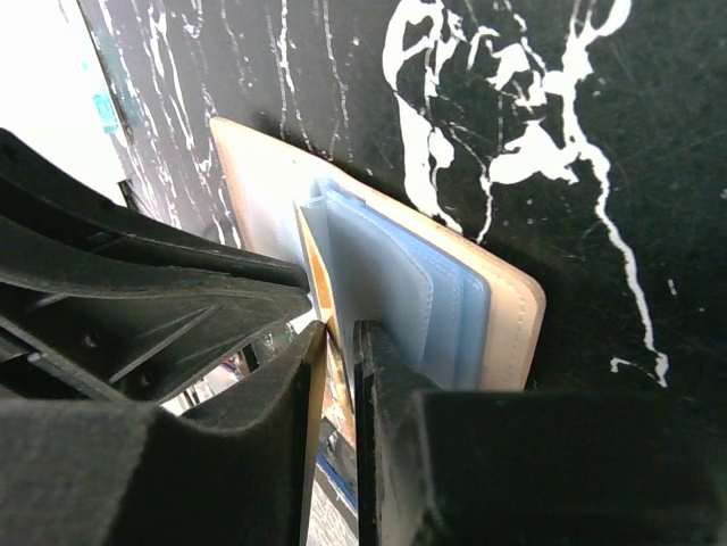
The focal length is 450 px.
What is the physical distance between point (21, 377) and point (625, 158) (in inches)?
7.34

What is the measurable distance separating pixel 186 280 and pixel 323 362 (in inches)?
2.37

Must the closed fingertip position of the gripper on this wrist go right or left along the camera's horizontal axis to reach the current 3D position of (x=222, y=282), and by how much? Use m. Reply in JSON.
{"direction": "left", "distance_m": 0.044}

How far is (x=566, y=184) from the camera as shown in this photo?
0.261 ft

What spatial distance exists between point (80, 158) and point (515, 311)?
0.65 meters

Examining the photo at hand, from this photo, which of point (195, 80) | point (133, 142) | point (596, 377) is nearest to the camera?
point (596, 377)

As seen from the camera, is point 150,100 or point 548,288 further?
point 150,100

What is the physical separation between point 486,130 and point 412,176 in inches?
1.08

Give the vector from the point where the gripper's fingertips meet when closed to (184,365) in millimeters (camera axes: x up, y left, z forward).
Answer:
(-20, 66, 34)

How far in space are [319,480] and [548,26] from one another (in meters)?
0.36

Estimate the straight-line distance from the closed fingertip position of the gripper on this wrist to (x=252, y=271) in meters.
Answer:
0.05

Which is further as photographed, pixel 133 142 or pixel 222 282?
pixel 133 142

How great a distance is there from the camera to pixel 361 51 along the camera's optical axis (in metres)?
0.11

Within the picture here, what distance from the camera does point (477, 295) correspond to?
10.3cm

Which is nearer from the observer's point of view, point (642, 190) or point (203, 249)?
point (642, 190)

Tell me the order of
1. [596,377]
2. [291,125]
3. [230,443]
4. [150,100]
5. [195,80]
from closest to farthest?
[230,443] → [596,377] → [291,125] → [195,80] → [150,100]

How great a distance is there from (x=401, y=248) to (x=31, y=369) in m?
0.14

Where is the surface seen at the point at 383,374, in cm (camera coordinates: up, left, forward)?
(-2.0, -0.4, 9.3)

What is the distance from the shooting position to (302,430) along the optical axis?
0.09 m

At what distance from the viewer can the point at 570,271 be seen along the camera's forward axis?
8.6 centimetres

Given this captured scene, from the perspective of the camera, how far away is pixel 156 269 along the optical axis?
0.512 ft

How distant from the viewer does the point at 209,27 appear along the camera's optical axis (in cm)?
17.8

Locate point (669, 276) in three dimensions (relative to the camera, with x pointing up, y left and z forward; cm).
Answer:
(0.0, -4.9, 7.1)

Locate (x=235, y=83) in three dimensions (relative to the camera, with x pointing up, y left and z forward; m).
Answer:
(0.078, 0.052, 0.179)

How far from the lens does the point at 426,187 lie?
0.362 feet

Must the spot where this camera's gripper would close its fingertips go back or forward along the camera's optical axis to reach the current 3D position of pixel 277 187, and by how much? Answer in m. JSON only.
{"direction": "forward", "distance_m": 0.020}

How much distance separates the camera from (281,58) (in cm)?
14.2
